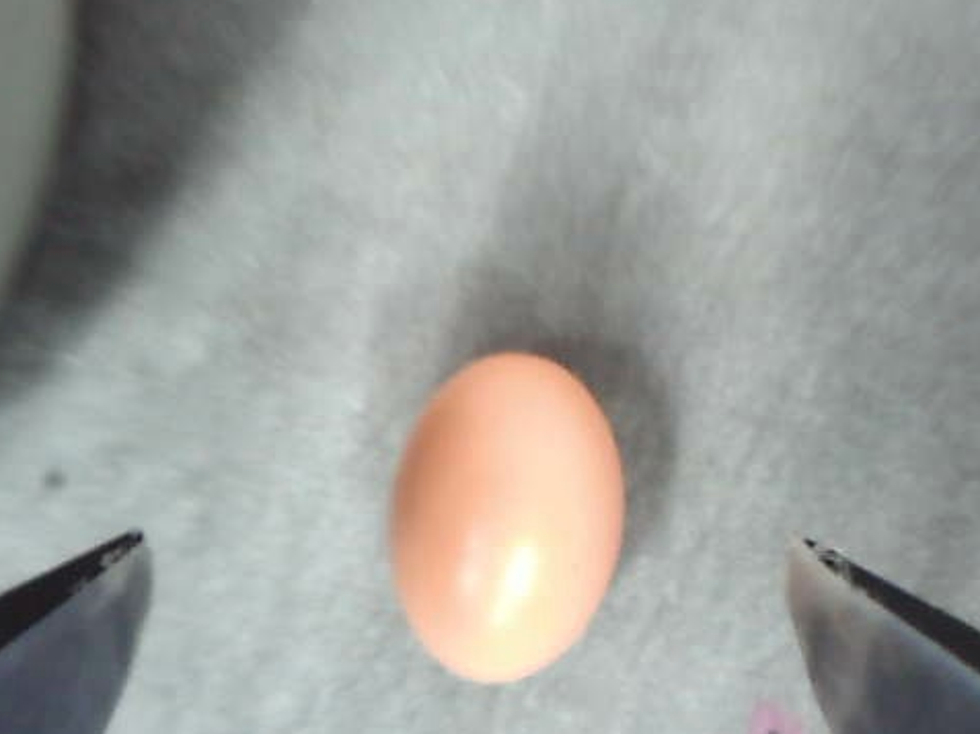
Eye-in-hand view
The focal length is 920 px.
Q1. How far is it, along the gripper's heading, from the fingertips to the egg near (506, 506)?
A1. Approximately 0.9 inches.

